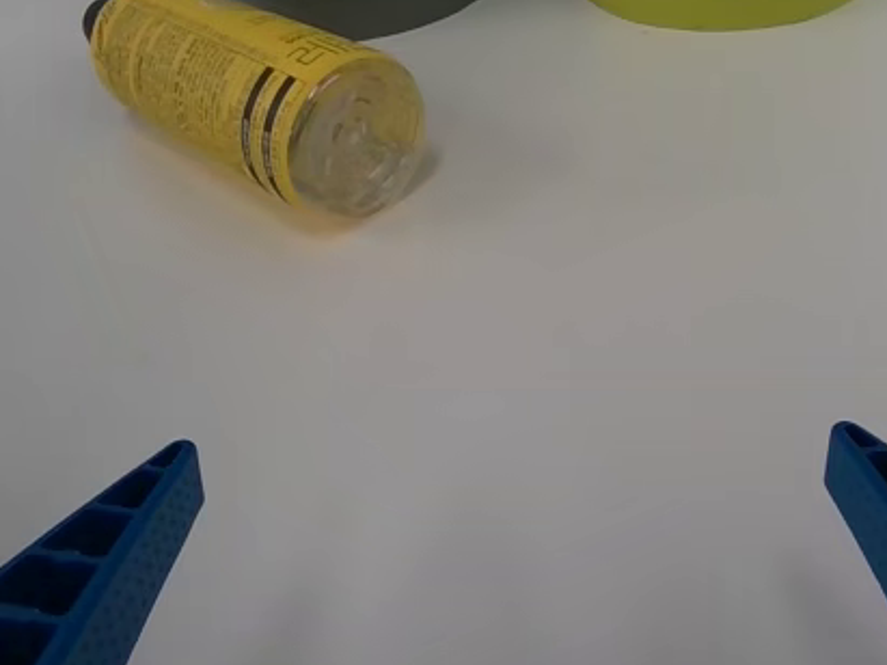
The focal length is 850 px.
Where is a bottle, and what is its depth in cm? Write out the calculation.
Pixel: (253, 96)
Endpoints: (226, 170), (282, 18)
Span in pixels = sqrt((282 - 226)**2 + (170 - 18)**2) = 162 px
Actual span ~ 6.0 cm
Depth = focal length * actual span / span in pixels = 850 * 6.0 / 162 = 31.5 cm
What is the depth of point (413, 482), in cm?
22.0
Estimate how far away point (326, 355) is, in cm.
26.2
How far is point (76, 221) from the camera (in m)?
0.34
